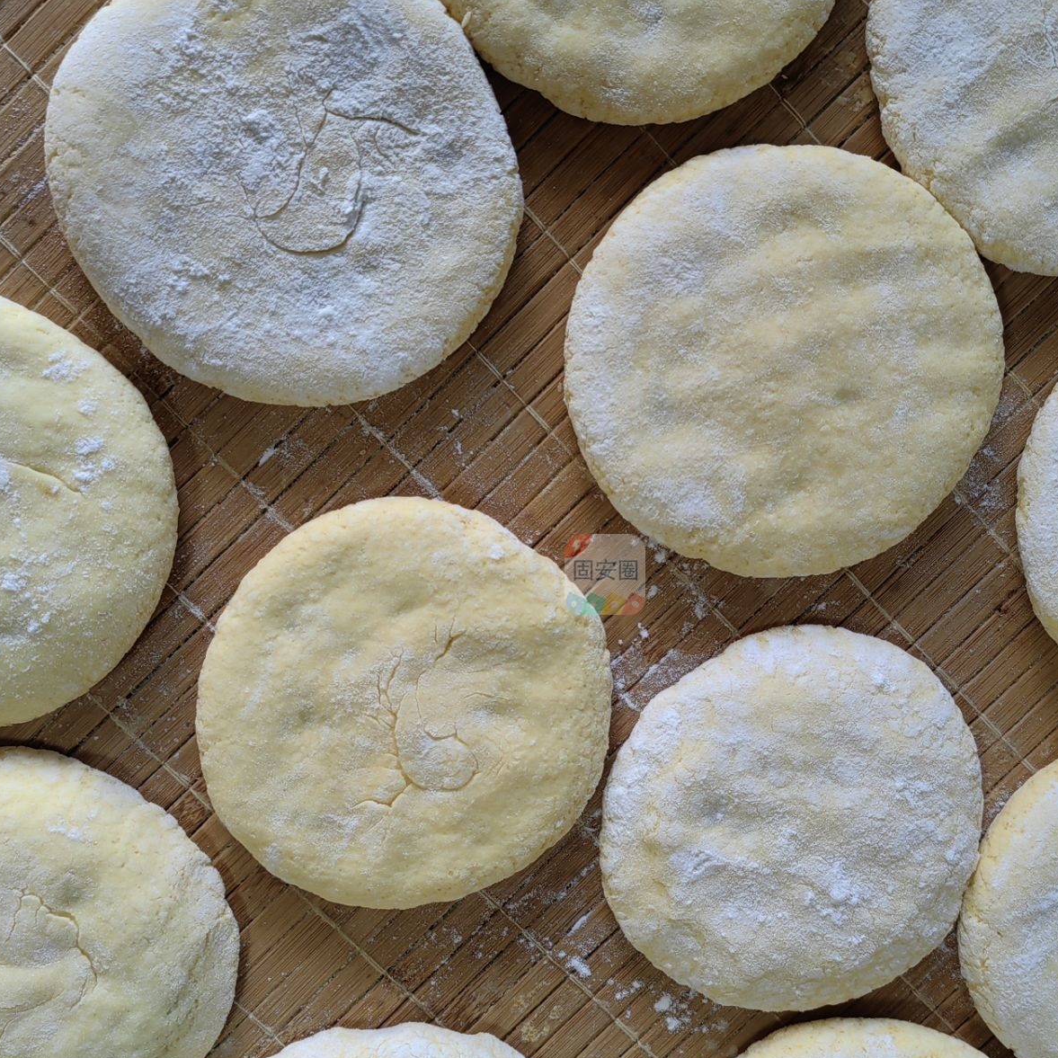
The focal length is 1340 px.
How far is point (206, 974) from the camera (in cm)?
28.1
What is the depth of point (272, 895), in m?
0.29
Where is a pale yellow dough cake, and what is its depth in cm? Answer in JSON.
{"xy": [783, 357], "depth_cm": 27.3}
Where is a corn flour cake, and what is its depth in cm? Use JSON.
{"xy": [12, 946], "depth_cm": 27.1}
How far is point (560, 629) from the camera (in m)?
0.28
